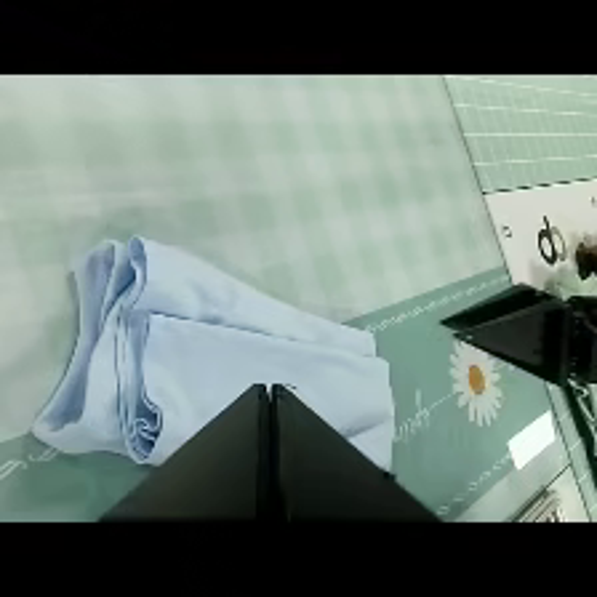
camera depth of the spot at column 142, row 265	545 millimeters
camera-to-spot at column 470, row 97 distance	1033 millimeters
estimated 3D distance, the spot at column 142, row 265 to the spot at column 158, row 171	97 millimeters
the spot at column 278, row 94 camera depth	723 millimeters
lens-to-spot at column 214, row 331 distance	581 millimeters
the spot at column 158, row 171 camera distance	585 millimeters
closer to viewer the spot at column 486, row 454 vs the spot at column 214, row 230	the spot at column 214, row 230
